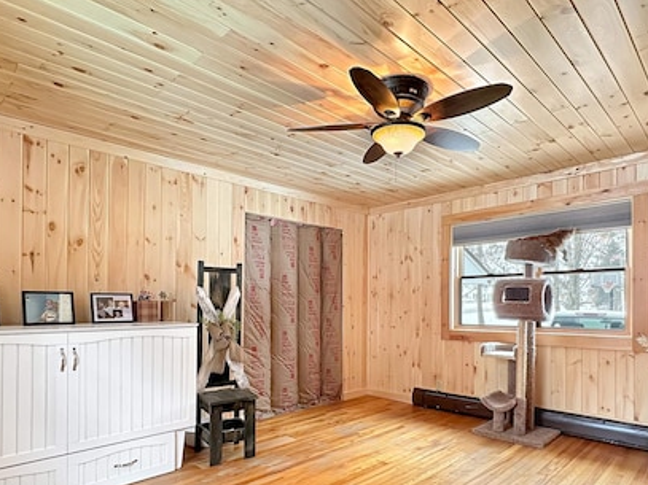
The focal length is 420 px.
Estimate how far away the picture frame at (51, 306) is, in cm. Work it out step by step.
Endpoints: (22, 308), (74, 307)
True size ≈ 35.2 cm
Apparent size = √((74 − 22)² + (308 − 307)²) = 52 px
Depth = focal length × true size / apparent size = 420 × 35.2 / 52 = 284.3 cm
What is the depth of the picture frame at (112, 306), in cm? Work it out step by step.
Endpoints: (90, 307), (133, 307)
True size ≈ 31.2 cm
Apparent size = 133 − 90 = 43 px
Depth = focal length × true size / apparent size = 420 × 31.2 / 43 = 304.7 cm
